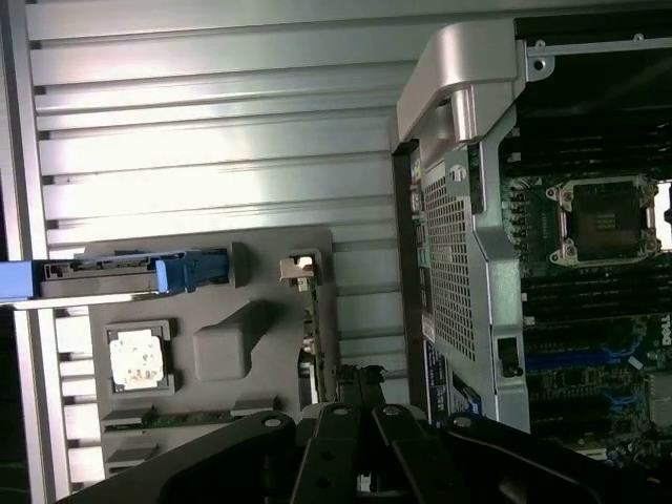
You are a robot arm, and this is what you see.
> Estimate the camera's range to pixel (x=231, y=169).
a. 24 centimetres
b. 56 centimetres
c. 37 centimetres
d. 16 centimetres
c
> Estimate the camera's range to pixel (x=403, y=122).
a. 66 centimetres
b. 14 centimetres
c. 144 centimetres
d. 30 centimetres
d
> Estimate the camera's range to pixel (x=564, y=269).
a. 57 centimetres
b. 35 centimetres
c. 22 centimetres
b
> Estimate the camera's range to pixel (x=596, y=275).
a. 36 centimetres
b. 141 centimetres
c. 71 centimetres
a
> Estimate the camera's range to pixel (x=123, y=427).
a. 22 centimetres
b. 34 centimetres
b
